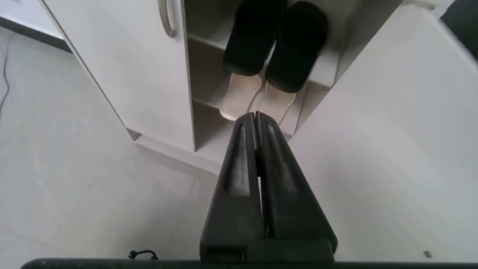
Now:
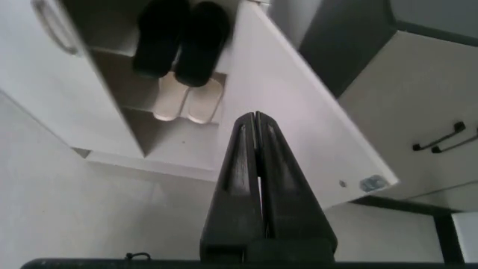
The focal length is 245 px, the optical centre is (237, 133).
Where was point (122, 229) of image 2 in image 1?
[158, 219]
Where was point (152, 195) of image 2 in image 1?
[192, 191]
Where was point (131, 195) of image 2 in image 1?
[171, 186]
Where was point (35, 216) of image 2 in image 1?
[80, 189]
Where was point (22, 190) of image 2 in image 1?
[73, 161]
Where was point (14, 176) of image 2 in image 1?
[67, 147]
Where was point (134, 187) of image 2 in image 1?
[175, 179]
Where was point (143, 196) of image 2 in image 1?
[183, 190]
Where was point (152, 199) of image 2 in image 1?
[192, 194]
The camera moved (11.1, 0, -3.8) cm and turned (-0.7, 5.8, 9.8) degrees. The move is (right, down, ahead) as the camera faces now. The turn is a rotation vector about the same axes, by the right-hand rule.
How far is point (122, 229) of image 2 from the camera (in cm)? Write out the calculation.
Match in image 1: (158, 219)
Lens distortion: small
With the camera's turn undone = (158, 219) rotated by (0.7, -5.8, -9.8) degrees = (147, 233)
Disparity in x = 147 - 122 = 25 px
Pixels from centre = 147 - 237 = -90 px
Depth = (focal length * move right - pixels from centre * move ahead) / disparity = (245 * 11.1 - (-90) * (-3.8)) / 25 = (2719.5 - 342) / 25 = 2377.5 / 25 = 95.1 cm
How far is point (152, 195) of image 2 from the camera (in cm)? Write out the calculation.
Match in image 1: (192, 191)
Lens distortion: small
With the camera's turn undone = (192, 191) rotated by (0.7, -5.8, -9.8) degrees = (177, 198)
Disparity in x = 177 - 152 = 25 px
Pixels from centre = 177 - 237 = -60 px
Depth = (focal length * move right - pixels from centre * move ahead) / disparity = (245 * 11.1 - (-60) * (-3.8)) / 25 = (2719.5 - 228) / 25 = 2491.5 / 25 = 99.7 cm
